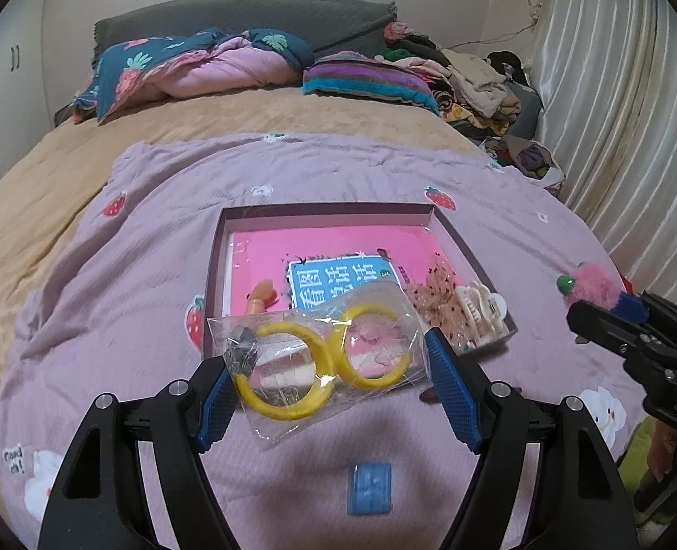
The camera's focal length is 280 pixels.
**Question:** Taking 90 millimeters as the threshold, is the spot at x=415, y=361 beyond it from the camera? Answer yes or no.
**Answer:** Yes.

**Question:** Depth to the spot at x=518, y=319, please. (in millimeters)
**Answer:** 307 millimeters.

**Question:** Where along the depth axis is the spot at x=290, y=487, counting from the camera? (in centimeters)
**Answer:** 17 centimeters.

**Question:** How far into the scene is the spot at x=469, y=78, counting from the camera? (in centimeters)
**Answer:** 129 centimeters.

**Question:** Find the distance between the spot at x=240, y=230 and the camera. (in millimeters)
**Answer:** 345 millimeters.

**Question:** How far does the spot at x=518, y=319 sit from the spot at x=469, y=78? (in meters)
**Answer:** 1.72 meters.

